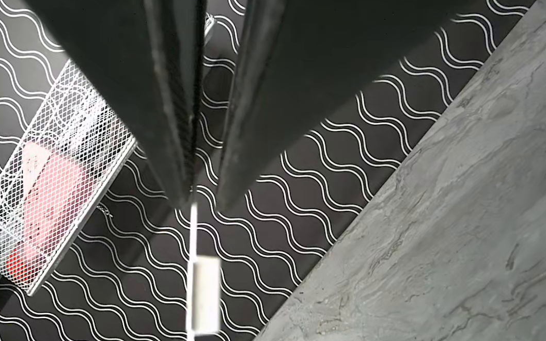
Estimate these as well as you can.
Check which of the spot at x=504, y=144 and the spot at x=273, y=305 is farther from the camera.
I'd go with the spot at x=273, y=305.
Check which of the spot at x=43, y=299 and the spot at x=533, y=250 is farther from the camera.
I'd go with the spot at x=43, y=299.
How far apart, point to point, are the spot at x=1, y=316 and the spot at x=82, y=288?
The distance is about 0.157 m.
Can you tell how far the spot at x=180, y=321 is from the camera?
It's about 0.543 m away.
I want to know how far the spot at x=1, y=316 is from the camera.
About 0.502 m from the camera.
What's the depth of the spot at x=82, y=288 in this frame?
That's 0.513 m.
